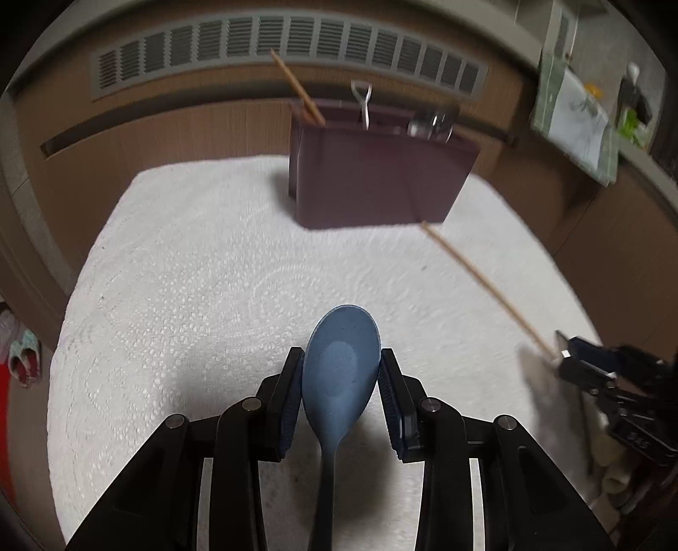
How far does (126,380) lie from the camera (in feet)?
0.40

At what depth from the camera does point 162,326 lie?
153mm

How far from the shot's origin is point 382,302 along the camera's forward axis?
20.1 cm

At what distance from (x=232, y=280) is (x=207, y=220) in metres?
0.09

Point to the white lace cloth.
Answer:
[212, 276]

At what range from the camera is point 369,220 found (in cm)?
25.0

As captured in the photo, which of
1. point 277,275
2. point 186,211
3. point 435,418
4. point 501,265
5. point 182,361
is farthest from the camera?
point 501,265

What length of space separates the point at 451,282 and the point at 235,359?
0.636 feet

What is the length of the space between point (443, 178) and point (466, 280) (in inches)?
4.10

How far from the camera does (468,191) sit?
1.203ft

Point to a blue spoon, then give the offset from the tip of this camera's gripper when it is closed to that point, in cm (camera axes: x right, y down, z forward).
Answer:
(339, 373), offset (0.0, 0.1, -2.7)

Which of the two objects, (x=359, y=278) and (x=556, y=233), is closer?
(x=359, y=278)

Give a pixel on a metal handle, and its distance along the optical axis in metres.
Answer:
[362, 102], 0.217 metres

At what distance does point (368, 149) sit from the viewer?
7.35 inches

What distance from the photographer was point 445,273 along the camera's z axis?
234 millimetres

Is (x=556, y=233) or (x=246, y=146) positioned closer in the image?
(x=246, y=146)

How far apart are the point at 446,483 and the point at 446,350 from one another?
0.483ft

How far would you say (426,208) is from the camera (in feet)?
0.85

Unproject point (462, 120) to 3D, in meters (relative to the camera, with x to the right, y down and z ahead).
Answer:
(0.210, -0.283, 0.342)

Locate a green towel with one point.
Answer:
(572,115)

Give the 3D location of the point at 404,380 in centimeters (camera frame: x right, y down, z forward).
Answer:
(2.6, 3.7, 9.6)
